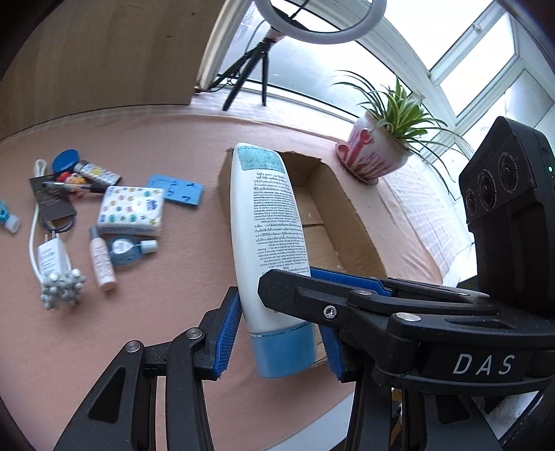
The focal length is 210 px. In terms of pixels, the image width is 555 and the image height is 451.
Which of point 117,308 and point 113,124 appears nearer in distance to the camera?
point 117,308

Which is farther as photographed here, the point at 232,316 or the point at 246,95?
the point at 246,95

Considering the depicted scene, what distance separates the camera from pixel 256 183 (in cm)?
12.4

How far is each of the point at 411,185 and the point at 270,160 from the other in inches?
34.21

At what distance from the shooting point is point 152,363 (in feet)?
0.20

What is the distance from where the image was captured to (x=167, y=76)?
29.0cm

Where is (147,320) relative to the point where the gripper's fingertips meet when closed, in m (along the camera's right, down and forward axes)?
(-0.130, 0.049, 0.043)

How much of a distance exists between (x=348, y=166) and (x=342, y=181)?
7.7 cm

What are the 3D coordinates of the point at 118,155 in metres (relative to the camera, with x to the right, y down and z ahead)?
(-0.244, -0.124, 0.244)

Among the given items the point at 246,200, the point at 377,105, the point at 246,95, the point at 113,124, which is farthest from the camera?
the point at 246,95

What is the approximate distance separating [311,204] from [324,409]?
31.7 centimetres

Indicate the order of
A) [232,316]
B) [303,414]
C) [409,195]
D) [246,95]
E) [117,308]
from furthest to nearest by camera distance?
[409,195] → [246,95] → [303,414] → [117,308] → [232,316]

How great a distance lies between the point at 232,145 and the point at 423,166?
4.468 ft

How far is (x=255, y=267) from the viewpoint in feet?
0.36

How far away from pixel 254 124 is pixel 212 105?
11.3 cm

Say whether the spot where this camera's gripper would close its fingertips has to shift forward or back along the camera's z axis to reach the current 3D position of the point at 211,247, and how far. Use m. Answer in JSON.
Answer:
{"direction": "forward", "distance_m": 0.117}

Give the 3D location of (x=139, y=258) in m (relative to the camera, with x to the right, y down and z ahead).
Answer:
(-0.151, 0.025, 0.199)

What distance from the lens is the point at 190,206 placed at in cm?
26.2

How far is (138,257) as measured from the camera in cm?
19.6

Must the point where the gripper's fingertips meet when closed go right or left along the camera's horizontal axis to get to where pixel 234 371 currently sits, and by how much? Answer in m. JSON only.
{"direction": "left", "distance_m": 0.045}

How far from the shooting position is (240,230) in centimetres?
11.4

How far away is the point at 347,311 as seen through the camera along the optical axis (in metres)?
0.07

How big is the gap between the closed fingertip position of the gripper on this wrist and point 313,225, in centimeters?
22.4

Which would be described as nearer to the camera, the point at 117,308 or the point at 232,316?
the point at 232,316

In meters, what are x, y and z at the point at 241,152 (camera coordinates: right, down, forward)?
(-0.023, -0.054, 0.130)

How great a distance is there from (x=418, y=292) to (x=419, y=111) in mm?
474

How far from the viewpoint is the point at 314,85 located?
2.023 feet
